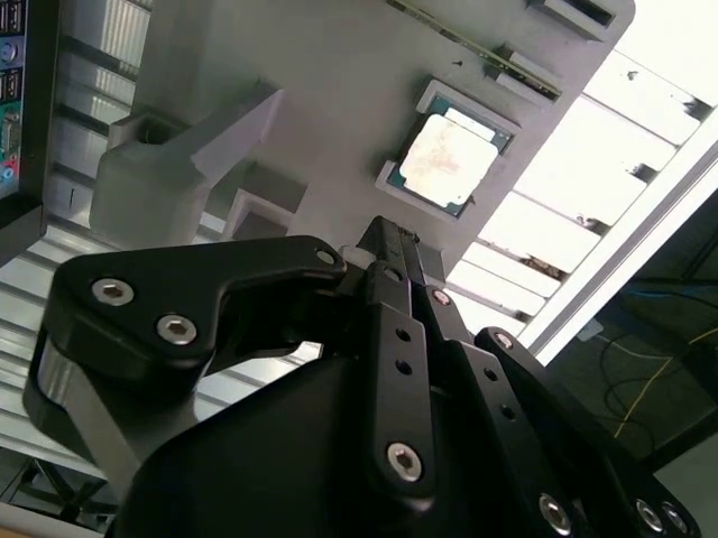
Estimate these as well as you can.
**Question:** Of pixel (258, 315) and the cpu at (449, 157), is the latter farther from the camera? (Y/N)
**Answer:** Y

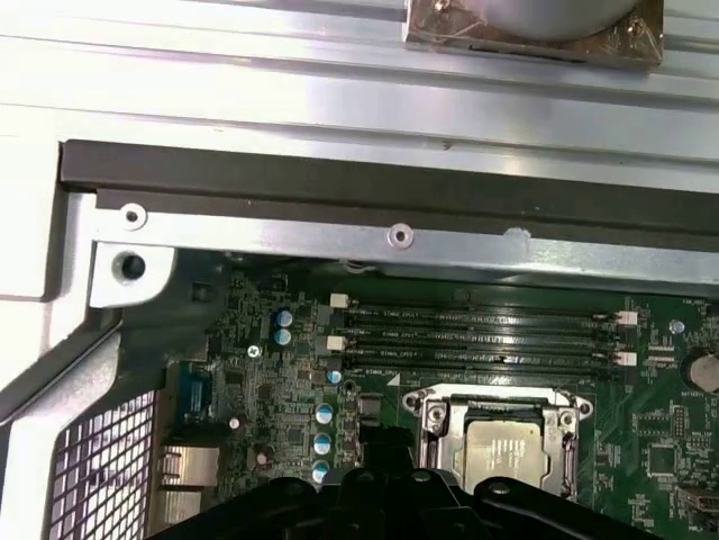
**Question:** Of pixel (164, 460) and the cpu at (510, 449), is the latter farther from the camera? (Y/N)
**Answer:** Y

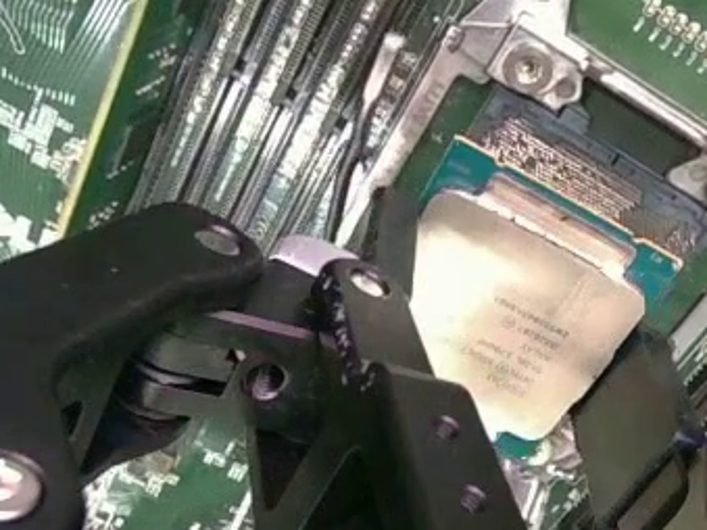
**Question:** Of pixel (361, 391) and the cpu at (528, 318), is the latter farther from the camera? (Y/N)
**Answer:** Y

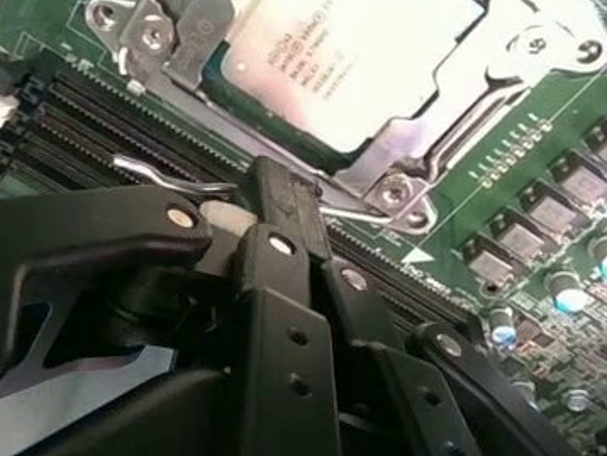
**Question:** Of pixel (375, 187) and the cpu at (358, 33), is the latter farther from the camera? (Y/N)
**Answer:** N

